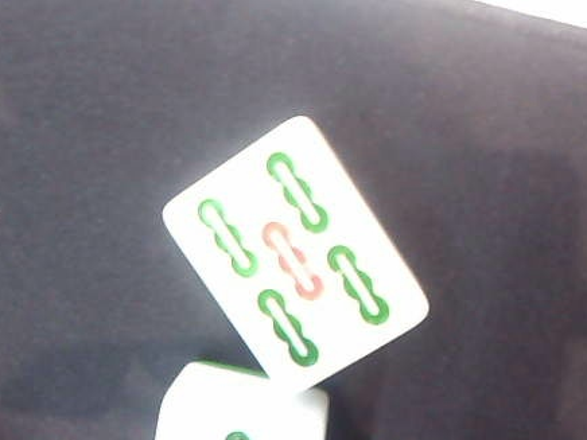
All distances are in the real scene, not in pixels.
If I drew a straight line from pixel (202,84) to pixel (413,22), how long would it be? Approx. 1.8 inches
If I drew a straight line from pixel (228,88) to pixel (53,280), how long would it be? Approx. 2.4 inches
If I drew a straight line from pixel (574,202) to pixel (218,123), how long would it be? Approx. 3.0 inches
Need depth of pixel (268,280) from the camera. Approx. 4.5 inches
